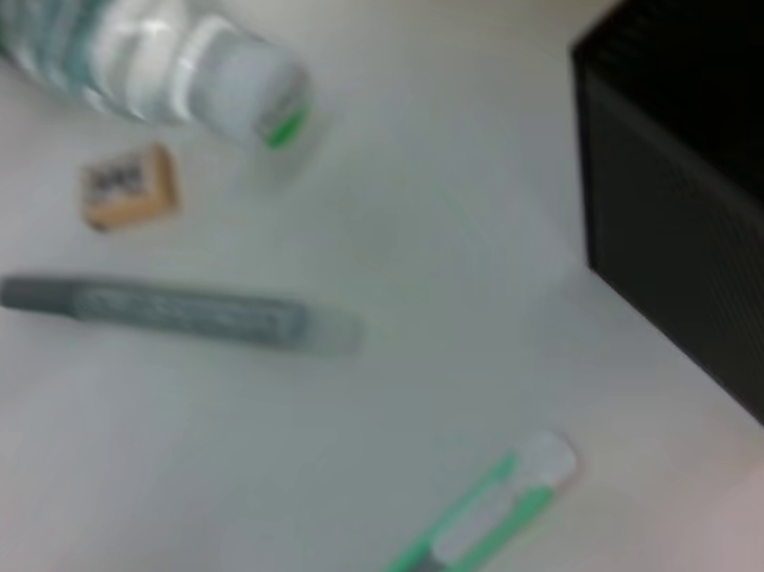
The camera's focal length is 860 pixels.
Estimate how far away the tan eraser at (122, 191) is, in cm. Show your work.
Actual size ~ 3.3 cm
Endpoints: (83, 204), (174, 174)
Size in the image = sqrt((174 - 83)**2 + (204 - 174)**2) = 96 px
Distance = focal length * actual size / size in the image = 860 * 3.3 / 96 = 29.6 cm
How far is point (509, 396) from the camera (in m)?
0.256
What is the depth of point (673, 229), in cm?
18.1
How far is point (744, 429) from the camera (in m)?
0.236
